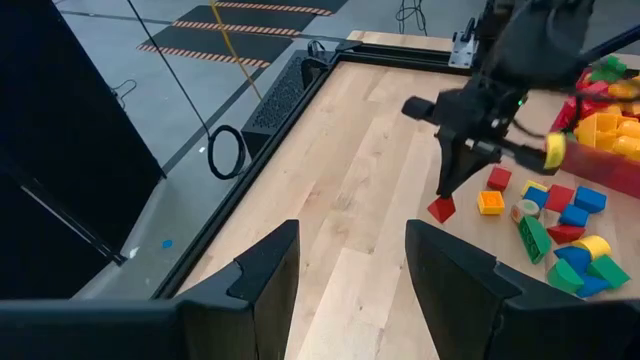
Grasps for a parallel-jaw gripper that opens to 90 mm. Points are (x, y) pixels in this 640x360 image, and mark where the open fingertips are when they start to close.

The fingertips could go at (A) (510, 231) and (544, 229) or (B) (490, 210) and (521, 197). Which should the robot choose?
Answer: A

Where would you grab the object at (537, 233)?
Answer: [[513, 232], [543, 215]]

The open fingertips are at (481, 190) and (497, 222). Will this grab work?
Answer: Yes

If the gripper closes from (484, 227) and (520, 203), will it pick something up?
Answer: No

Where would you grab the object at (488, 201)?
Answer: [[484, 188], [494, 224]]

